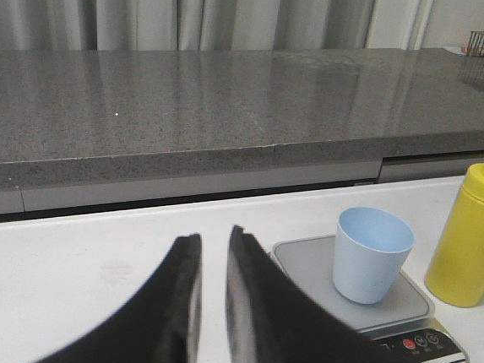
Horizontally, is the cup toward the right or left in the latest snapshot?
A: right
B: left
A
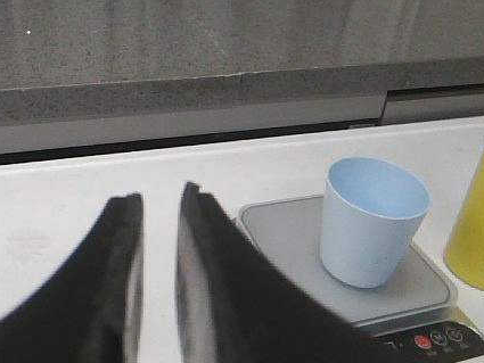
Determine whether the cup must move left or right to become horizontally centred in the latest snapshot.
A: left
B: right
A
